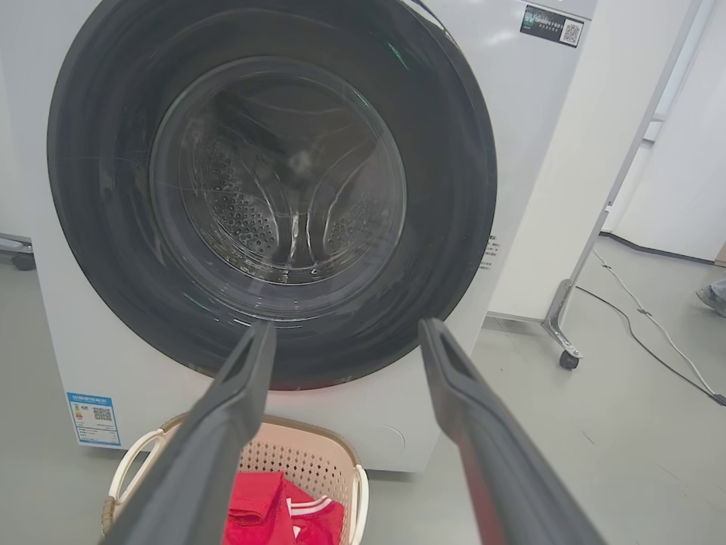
Distance of the spot at (187, 309) relative to the spot at (416, 132) (centimetres)? Round it. Reply in plain English. Answer: Around 33 centimetres.
From the viewpoint of this shot, is the spot at (20, 250) under 58 centimetres away? Answer: no
From this vantage point, how far off is the spot at (266, 222) (centimetres)? Round it. Reply in plain English. Answer: It's 47 centimetres away.
